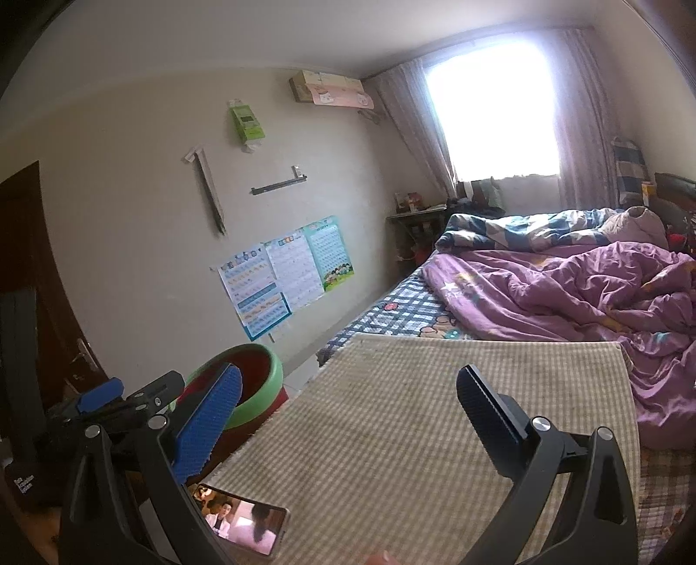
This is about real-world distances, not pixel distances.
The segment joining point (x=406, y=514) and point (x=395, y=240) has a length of two hundred ninety-eight centimetres.
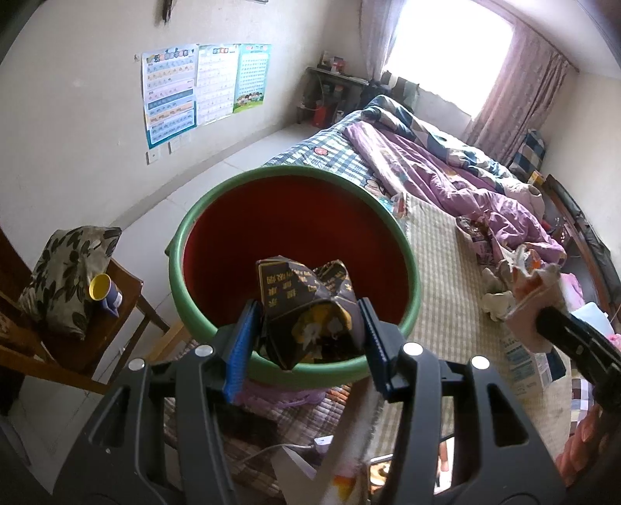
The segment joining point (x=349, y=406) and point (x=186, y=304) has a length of seventeen centimetres.
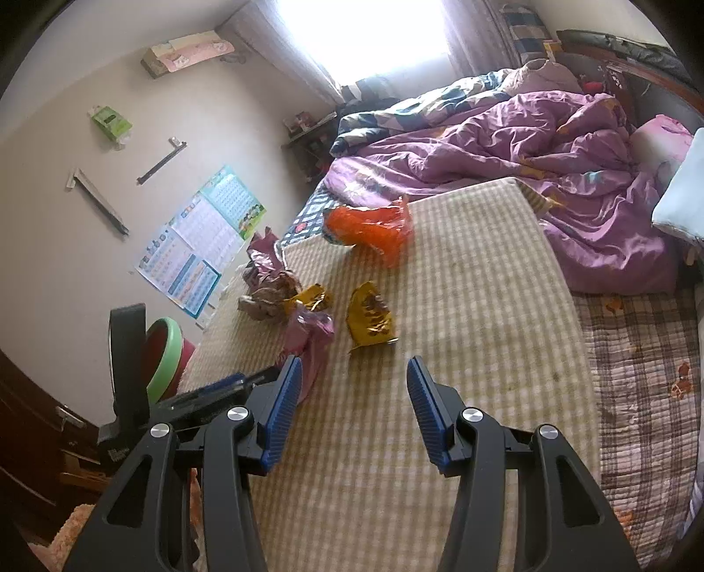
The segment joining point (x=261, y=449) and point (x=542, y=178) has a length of ninety-four centimetres.
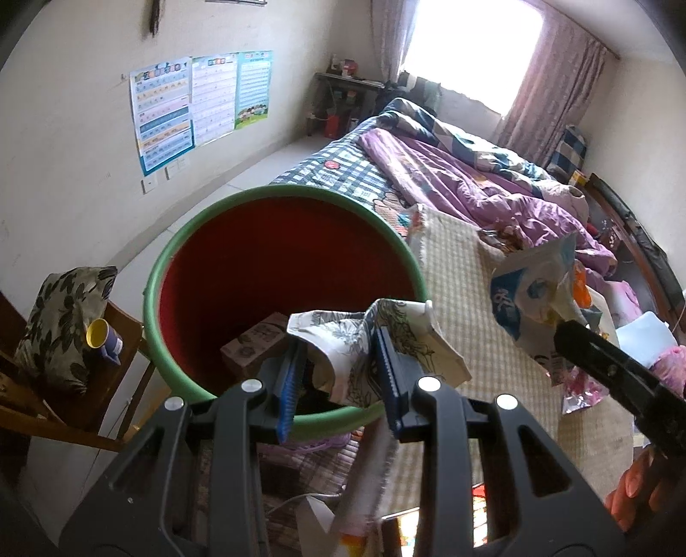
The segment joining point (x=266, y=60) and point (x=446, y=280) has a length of one hundred ninety-nine centimetres.
